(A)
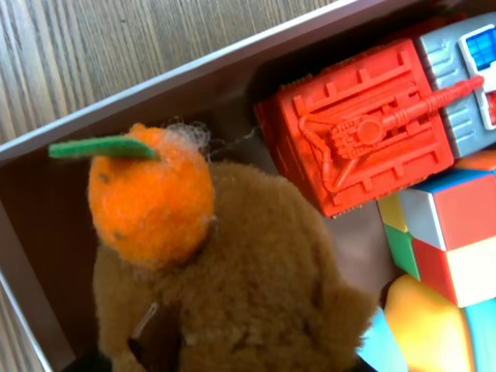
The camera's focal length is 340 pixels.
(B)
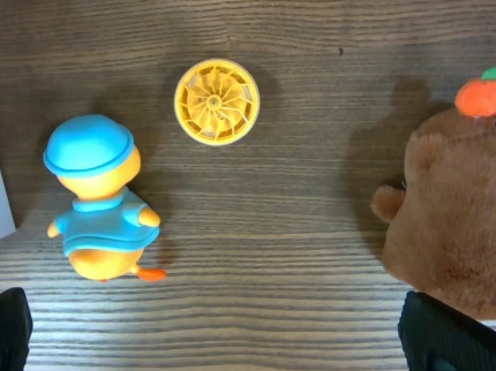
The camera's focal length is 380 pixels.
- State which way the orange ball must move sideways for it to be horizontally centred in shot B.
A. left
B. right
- A
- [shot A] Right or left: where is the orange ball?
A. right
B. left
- B
